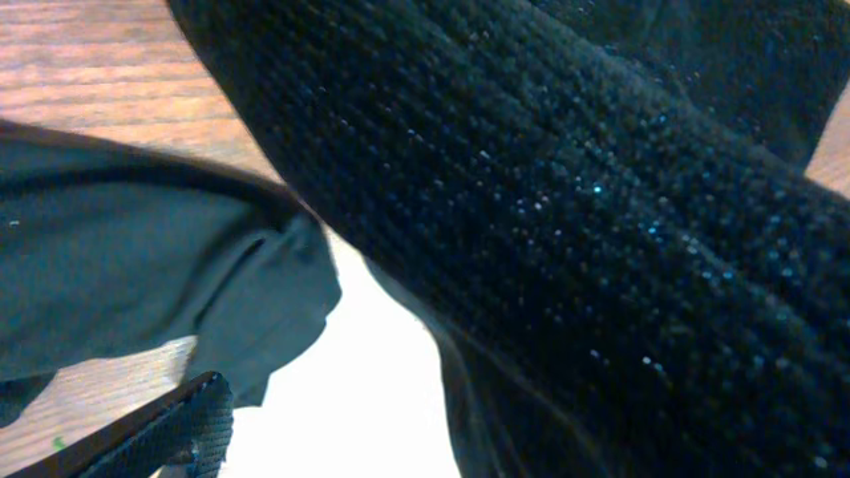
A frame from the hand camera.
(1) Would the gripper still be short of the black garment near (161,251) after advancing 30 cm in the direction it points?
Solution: Nope
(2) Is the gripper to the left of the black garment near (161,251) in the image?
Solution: Nope
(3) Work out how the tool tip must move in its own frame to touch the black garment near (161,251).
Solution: Left: 14.5 cm; down: 3.6 cm; forward: 13.5 cm
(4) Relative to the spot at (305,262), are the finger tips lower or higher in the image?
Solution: Lower
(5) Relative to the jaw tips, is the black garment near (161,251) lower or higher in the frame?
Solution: Higher
